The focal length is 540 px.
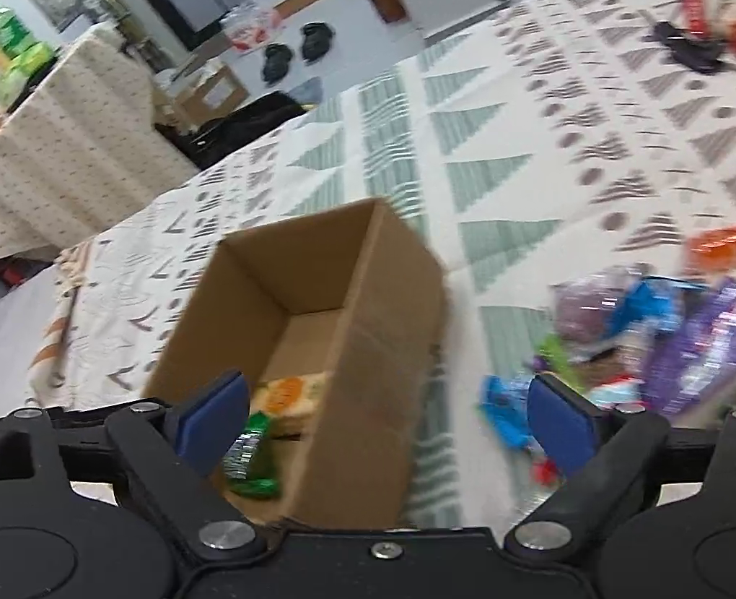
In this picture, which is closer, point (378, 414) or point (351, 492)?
point (351, 492)

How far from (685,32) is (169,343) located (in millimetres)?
491

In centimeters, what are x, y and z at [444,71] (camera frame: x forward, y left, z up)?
(55.5, -8.4, 25.2)

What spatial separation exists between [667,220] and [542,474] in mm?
183

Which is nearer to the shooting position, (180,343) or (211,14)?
(180,343)

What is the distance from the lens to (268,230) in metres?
0.375

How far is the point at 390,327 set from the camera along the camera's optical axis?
294 mm

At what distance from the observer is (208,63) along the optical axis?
80.73 inches

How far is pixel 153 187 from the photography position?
3.331ft

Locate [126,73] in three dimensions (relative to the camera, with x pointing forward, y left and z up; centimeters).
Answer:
(97.1, 50.9, 45.9)

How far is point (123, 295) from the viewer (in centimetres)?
65.6

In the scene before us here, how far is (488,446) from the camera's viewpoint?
0.290 metres

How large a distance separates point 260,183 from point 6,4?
1559 millimetres

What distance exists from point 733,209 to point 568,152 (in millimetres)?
141

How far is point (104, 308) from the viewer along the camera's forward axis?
669 millimetres

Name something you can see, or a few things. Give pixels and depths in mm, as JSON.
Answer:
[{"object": "open cardboard box", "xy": [371, 308], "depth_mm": 283}, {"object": "spotted cloth", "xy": [60, 157], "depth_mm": 859}, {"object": "orange-and-cream snack pack", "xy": [291, 396], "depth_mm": 352}, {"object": "green wrapped snack", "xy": [250, 459], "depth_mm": 330}]

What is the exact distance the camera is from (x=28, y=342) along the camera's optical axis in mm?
743

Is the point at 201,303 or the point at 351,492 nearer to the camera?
the point at 351,492
